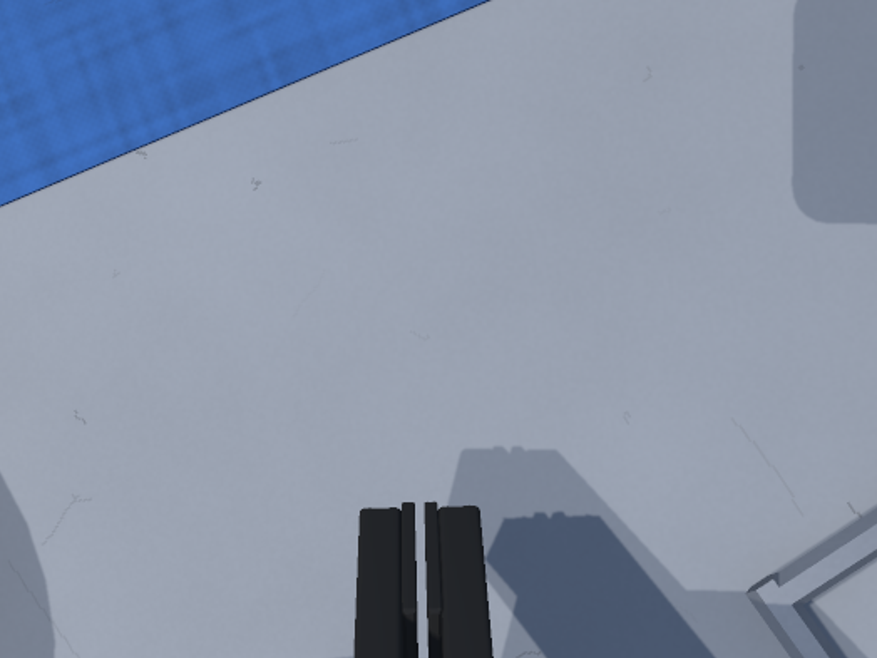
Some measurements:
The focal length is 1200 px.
What's the range from the camera to the hex key in cm?

14.2

The hex key sits on which side of the fingers, left or right?

right

